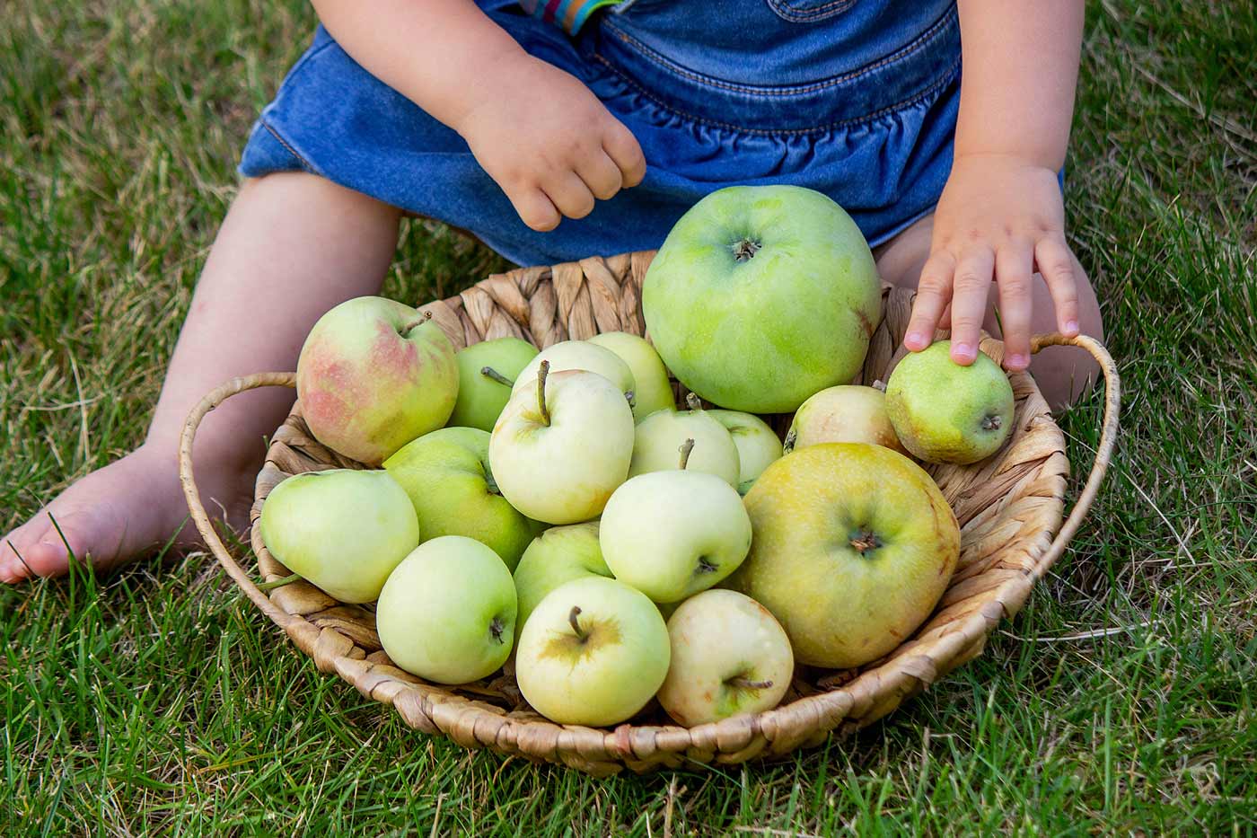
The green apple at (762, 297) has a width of 10.5 cm.
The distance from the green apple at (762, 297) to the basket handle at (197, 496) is 26.0 cm.
